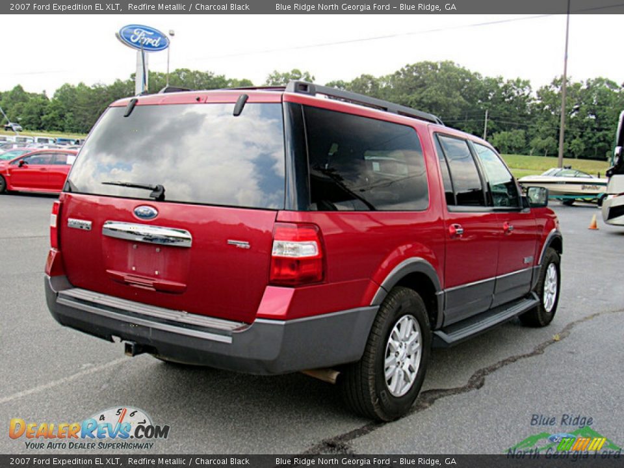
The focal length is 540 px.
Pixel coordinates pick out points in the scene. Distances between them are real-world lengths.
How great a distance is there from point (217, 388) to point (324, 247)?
1619mm

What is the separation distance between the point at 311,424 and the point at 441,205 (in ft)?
5.85

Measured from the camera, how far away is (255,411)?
351cm

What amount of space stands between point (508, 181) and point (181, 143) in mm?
3358

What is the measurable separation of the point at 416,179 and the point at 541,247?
101 inches

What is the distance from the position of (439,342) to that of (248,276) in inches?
68.2

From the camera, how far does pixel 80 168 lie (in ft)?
11.8

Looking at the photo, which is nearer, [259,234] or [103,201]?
[259,234]

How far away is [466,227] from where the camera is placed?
418cm

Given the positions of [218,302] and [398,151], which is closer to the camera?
[218,302]

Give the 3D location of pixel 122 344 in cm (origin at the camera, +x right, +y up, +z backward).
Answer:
(-166, -97, -471)

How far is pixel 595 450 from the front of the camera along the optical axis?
3.19m

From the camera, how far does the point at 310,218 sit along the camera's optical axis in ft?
9.24

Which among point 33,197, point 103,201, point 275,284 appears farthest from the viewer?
point 33,197

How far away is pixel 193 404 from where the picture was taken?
3574 mm

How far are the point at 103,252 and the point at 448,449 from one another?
236 centimetres

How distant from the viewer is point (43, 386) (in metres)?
3.74

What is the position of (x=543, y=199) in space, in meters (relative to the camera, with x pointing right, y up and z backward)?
(2.42, 0.36, -5.62)

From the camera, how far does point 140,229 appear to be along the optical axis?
10.2ft

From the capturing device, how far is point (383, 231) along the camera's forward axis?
129 inches

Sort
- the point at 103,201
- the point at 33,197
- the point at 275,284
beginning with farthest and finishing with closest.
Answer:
the point at 33,197
the point at 103,201
the point at 275,284

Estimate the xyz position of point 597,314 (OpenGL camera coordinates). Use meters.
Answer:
(3.46, -0.97, -6.55)
